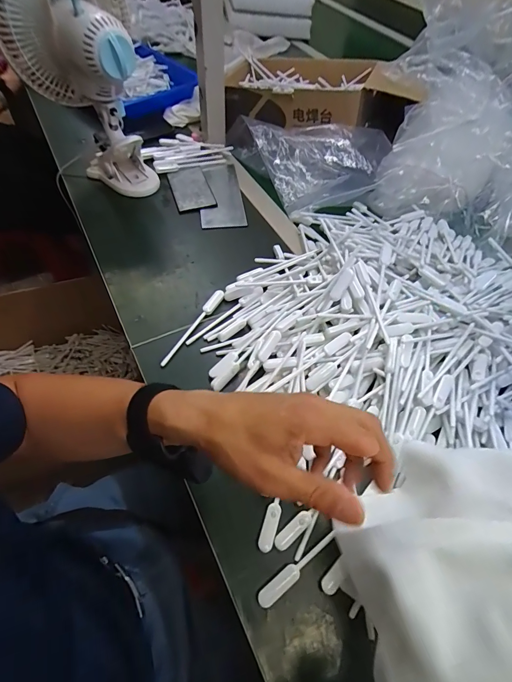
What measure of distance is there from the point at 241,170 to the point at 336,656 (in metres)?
0.750

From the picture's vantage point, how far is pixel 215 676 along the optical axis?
1.481ft

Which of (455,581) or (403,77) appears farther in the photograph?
(403,77)

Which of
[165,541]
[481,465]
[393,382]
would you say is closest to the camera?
[481,465]

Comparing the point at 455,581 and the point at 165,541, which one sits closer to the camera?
the point at 455,581

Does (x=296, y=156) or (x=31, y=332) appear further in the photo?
(x=31, y=332)

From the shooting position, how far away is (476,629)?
0.208m

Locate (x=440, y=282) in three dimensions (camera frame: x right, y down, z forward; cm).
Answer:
(24.8, -7.8, 47.6)

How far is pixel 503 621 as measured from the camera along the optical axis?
201 mm

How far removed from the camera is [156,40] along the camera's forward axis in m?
1.009

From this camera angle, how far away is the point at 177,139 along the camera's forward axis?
0.733 m

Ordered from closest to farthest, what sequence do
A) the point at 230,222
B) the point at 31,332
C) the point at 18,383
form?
the point at 18,383 → the point at 230,222 → the point at 31,332

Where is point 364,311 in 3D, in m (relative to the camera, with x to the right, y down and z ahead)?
(0.140, -0.038, 0.456)

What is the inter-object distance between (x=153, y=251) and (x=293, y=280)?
0.239m

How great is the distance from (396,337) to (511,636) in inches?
11.64

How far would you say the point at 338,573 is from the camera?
0.335 meters

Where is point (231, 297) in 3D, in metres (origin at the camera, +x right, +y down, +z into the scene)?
(-0.035, -0.064, 0.520)

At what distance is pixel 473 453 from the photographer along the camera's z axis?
0.302 meters

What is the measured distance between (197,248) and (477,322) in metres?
0.421

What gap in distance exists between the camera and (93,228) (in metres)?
0.608

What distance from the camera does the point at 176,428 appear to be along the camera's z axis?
27.1 centimetres

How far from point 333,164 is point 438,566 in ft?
2.130

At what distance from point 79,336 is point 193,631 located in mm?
867
